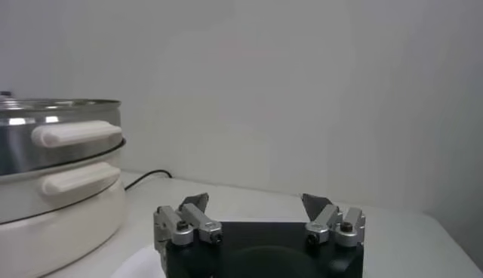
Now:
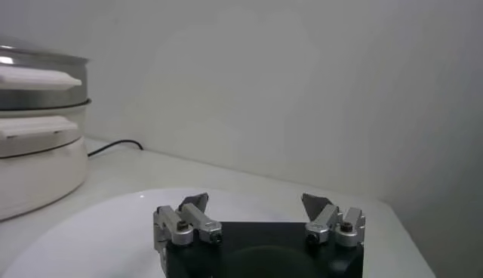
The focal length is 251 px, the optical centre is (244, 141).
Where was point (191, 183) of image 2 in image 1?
[226, 210]
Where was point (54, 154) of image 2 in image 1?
[99, 198]
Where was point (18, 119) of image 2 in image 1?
[68, 172]
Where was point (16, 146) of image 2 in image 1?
[67, 197]
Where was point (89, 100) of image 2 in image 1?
[124, 141]
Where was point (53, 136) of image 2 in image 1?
[99, 182]
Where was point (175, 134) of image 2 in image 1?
[203, 160]
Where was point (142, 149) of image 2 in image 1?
[171, 177]
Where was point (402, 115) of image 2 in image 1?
[437, 122]
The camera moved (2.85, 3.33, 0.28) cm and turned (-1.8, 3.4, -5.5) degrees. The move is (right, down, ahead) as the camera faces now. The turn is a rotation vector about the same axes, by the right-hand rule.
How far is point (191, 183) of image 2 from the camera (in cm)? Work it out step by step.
Match in image 1: (226, 210)
Lens distortion: small
With the camera's turn undone = (226, 210) rotated by (1.8, -3.4, 5.5) degrees = (205, 199)
Shift in y = 199 - 183 = 16 px
Pixels from centre = 199 - 141 = 58 px
Depth = (focal length * move down - pixels from centre * move ahead) / shift = (251 * 3.33 - 58 * 0.28) / 16 = (835.83 - 16.24) / 16 = 819.59 / 16 = 51.2 cm
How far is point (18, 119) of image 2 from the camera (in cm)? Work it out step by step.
Match in image 1: (68, 172)
Lens distortion: small
With the camera's turn undone = (68, 172) rotated by (1.8, -3.4, 5.5) degrees = (43, 147)
Shift in y = 147 - 119 = 28 px
Pixels from centre = 147 - 141 = 6 px
Depth = (focal length * move down - pixels from centre * move ahead) / shift = (251 * 3.33 - 6 * 0.28) / 28 = (835.83 - 1.68) / 28 = 834.15 / 28 = 29.8 cm
